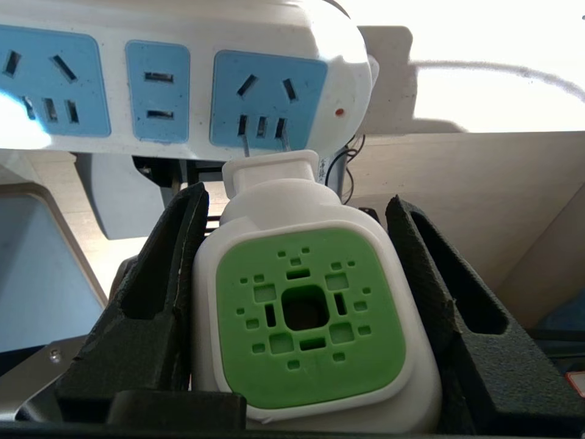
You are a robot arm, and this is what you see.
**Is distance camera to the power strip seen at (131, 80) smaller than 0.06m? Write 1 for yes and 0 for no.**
0

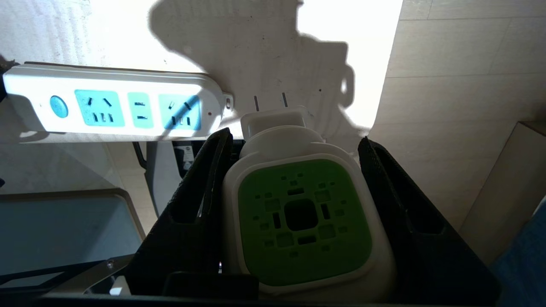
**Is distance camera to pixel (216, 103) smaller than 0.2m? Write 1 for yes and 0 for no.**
0

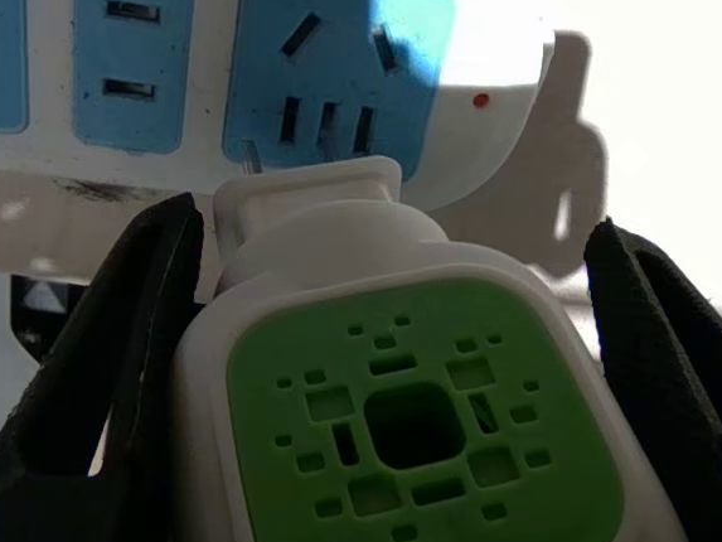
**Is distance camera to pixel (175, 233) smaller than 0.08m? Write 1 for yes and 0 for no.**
0

